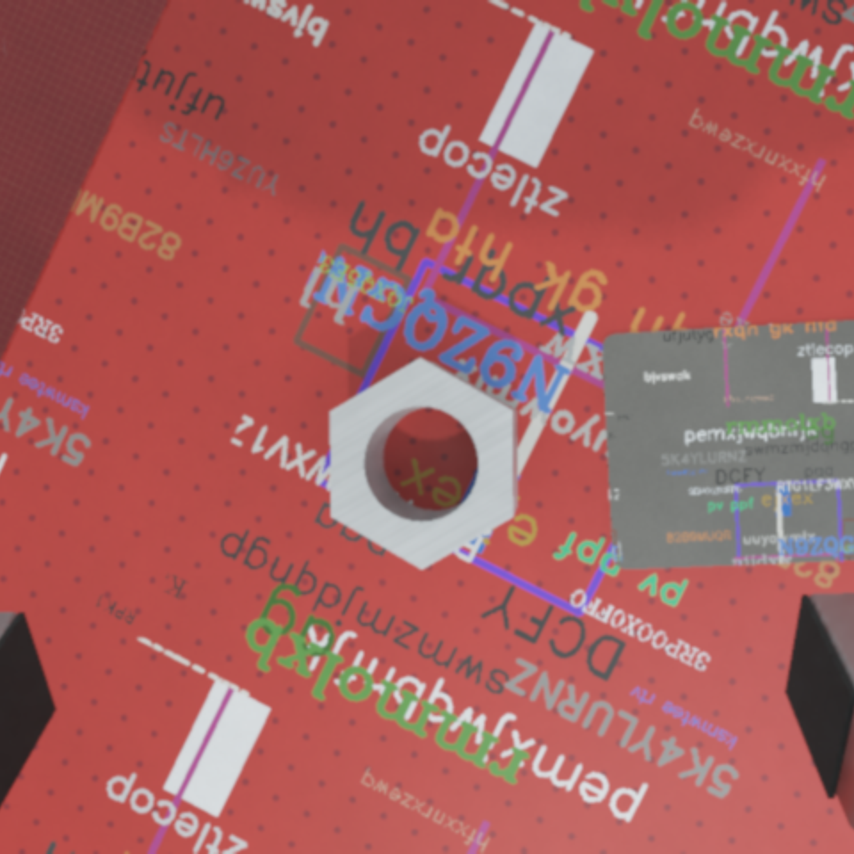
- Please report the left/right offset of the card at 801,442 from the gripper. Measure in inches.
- 3 in to the right, approximately.
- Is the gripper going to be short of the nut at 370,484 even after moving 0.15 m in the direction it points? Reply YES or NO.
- NO
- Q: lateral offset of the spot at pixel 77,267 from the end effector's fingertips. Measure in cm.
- Should be 9 cm to the left.
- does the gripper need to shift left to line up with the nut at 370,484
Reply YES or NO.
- YES
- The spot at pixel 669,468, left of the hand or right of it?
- Right, as far as I can tell.
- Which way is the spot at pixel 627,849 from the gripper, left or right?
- right
